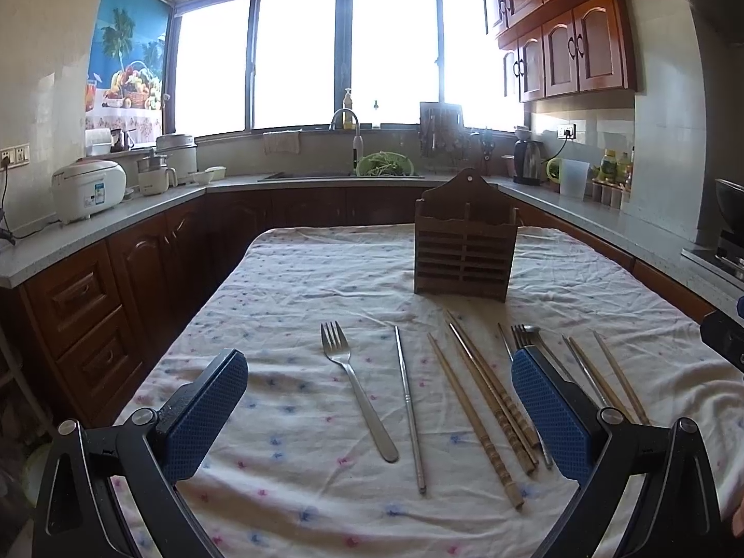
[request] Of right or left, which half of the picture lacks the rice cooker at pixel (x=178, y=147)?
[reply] Right
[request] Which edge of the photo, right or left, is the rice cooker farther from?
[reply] Right
